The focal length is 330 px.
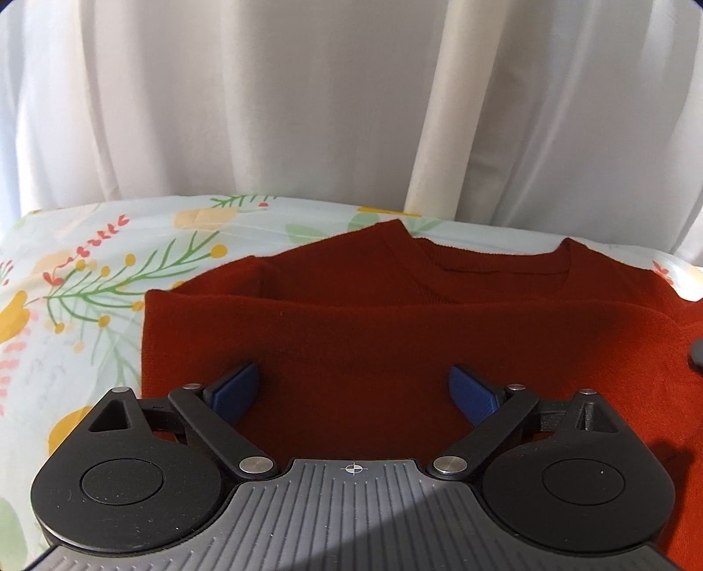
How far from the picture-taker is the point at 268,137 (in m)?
0.29

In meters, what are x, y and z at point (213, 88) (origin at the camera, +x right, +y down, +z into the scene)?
(-0.135, -0.196, 0.256)

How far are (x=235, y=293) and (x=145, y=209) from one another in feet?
0.64

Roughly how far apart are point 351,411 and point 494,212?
303mm

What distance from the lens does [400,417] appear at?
143 mm

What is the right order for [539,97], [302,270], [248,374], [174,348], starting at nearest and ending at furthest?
[248,374], [174,348], [302,270], [539,97]

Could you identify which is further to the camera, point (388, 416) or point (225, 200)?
point (225, 200)

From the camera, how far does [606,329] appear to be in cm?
16.7

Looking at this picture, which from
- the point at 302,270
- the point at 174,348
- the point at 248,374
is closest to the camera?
the point at 248,374

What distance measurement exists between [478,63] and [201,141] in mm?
280

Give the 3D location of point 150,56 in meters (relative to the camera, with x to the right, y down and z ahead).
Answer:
(-0.208, -0.241, 0.225)

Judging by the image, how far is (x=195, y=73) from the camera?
0.805 feet

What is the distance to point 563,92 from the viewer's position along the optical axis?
0.781 ft

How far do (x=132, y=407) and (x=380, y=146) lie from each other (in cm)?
29.8

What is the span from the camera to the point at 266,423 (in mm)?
137

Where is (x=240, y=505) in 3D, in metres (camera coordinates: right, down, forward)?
(-0.020, 0.039, 0.047)

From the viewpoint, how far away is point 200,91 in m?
0.26

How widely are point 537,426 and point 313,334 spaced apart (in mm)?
112

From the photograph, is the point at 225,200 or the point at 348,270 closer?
the point at 348,270

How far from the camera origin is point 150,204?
0.964 ft

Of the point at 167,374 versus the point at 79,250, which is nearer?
the point at 167,374

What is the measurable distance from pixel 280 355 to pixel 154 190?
311 millimetres

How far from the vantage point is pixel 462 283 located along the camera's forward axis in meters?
0.21
